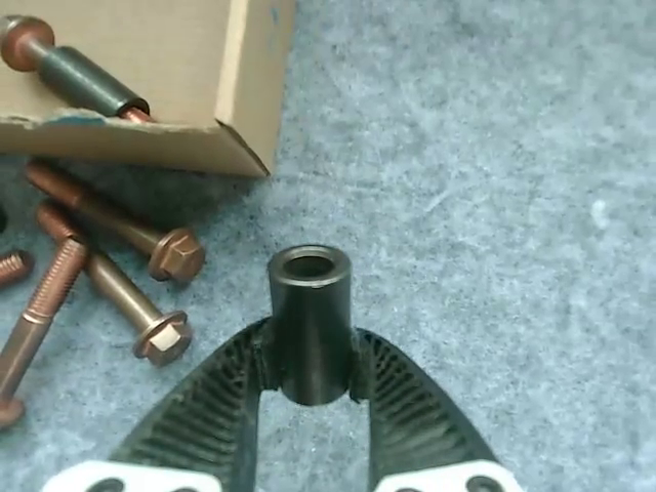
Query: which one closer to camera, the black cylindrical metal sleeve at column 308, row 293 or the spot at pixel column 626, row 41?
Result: black cylindrical metal sleeve at column 308, row 293
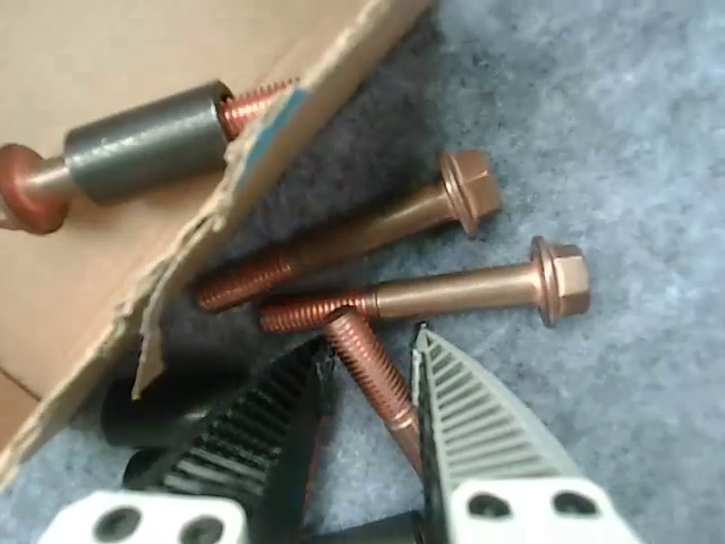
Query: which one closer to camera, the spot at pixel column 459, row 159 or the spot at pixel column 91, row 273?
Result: spot at pixel column 459, row 159
